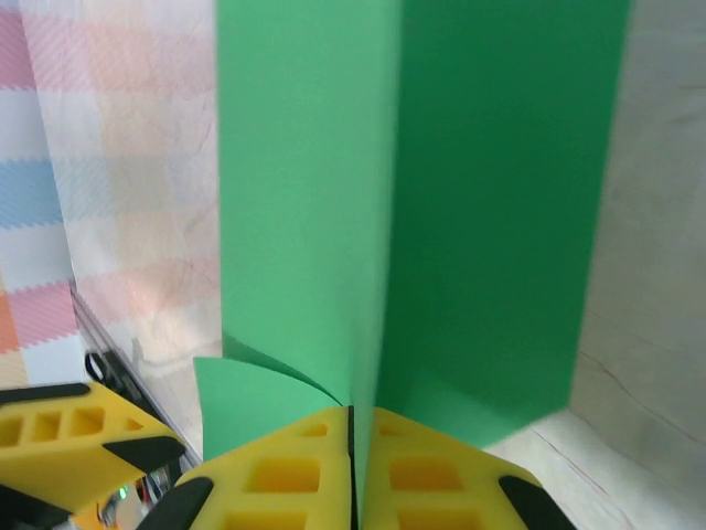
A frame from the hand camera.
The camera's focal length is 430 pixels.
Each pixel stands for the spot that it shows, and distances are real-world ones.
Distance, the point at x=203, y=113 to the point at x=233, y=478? 6.7 inches.
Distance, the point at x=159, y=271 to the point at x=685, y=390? 11.2 inches.
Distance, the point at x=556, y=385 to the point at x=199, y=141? 7.0 inches.
